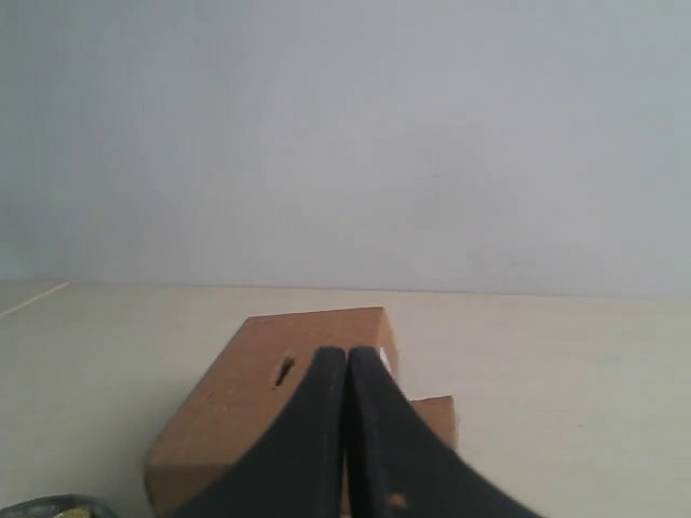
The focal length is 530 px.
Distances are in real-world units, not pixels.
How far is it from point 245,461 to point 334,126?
0.660 m

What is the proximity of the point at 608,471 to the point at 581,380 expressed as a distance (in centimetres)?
11.8

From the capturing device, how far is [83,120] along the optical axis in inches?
34.88

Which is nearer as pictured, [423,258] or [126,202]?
[423,258]

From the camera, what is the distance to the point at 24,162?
982 millimetres

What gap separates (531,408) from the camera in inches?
18.84

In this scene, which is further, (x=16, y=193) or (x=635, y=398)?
(x=16, y=193)

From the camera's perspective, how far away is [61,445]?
540mm

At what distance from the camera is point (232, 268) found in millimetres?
882

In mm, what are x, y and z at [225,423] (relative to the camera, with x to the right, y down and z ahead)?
(-76, 118, 341)

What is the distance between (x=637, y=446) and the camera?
41.8 centimetres

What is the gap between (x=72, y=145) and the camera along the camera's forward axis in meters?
0.918

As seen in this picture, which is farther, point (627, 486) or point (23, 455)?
point (23, 455)

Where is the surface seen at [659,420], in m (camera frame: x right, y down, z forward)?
(0.259, 0.150, 0.441)

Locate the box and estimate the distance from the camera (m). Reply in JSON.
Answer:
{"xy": [238, 410], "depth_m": 0.352}

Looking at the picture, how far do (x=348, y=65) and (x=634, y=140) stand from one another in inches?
13.32

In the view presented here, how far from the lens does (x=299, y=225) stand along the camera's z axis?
2.603 ft

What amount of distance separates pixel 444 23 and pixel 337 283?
0.391m
